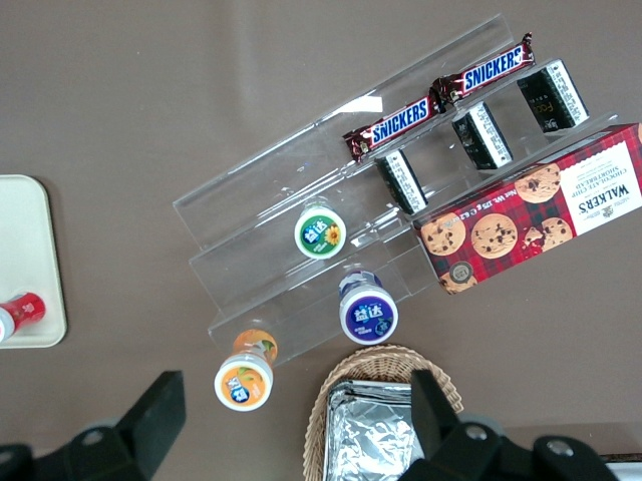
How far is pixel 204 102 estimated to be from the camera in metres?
0.54

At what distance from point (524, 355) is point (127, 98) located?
68.1 cm

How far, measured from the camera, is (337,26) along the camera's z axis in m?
0.53

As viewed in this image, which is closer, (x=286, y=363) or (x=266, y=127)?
(x=266, y=127)

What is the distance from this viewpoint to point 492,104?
20.97 inches

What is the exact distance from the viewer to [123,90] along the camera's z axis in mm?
535

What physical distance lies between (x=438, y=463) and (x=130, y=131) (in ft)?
1.88

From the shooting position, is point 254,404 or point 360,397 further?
point 360,397

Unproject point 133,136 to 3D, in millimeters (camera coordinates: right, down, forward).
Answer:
(-263, -137, 545)

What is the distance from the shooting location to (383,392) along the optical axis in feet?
1.86

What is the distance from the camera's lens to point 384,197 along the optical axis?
56.6 centimetres

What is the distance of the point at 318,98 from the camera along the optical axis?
0.54 metres

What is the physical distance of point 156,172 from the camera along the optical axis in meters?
0.55

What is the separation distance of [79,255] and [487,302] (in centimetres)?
59.7

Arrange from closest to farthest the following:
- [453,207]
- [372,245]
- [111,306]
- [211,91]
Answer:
[453,207] < [372,245] < [211,91] < [111,306]

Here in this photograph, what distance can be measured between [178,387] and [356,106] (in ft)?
1.55

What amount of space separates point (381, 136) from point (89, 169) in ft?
1.33

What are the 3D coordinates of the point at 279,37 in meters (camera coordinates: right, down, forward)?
(-0.063, -0.264, 0.527)

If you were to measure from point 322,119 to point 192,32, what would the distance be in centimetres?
20.3

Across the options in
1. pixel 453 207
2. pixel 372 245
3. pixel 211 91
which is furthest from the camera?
pixel 211 91

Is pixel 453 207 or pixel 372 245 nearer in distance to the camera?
pixel 453 207

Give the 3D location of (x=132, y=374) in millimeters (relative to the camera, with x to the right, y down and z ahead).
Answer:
(-297, 210, 613)

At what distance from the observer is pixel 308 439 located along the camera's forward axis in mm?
585
